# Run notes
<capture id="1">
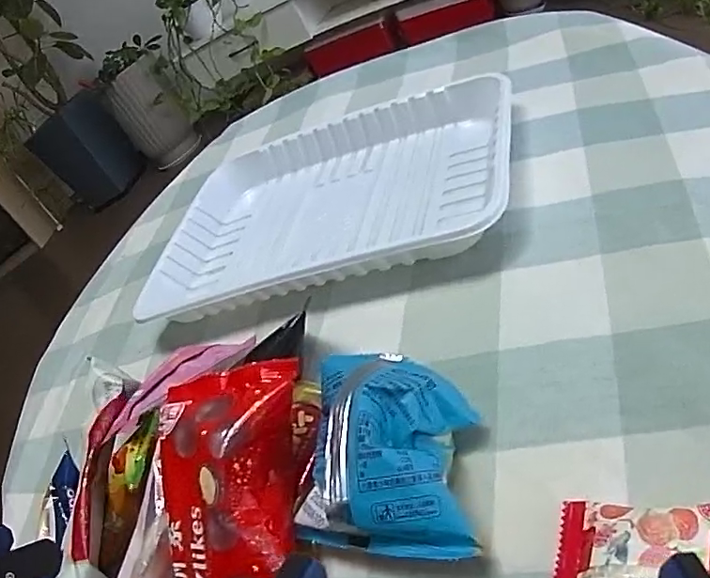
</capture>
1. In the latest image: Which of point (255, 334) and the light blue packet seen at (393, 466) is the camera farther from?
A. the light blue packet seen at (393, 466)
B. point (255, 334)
B
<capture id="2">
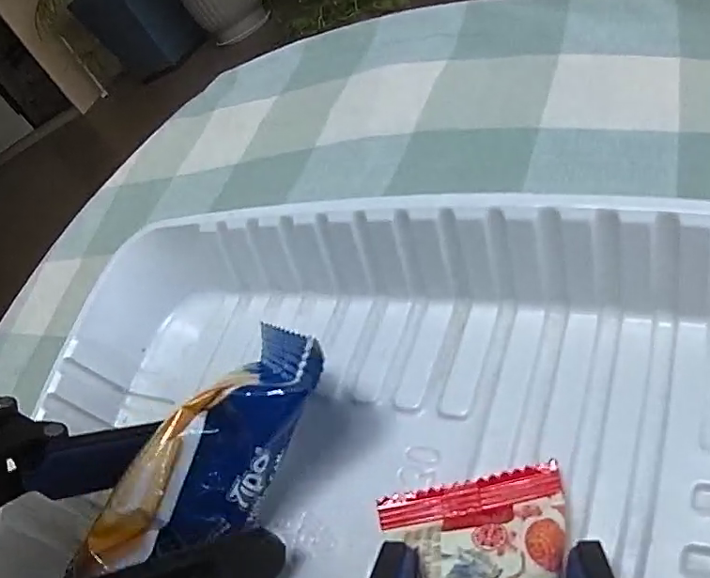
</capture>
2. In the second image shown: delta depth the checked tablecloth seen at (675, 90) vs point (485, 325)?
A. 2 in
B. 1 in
B
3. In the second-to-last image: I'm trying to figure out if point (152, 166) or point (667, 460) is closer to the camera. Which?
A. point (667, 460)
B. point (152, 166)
A
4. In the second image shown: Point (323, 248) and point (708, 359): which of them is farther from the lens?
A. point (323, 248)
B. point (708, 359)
A
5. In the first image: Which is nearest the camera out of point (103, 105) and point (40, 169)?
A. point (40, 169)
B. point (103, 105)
B
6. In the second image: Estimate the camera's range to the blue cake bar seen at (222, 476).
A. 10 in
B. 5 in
B
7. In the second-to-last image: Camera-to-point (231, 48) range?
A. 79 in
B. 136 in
A
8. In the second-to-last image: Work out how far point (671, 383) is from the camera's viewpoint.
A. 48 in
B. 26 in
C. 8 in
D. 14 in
C
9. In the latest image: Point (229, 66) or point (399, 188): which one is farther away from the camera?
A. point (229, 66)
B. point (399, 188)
A
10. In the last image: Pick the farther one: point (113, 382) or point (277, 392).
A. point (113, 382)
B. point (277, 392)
A
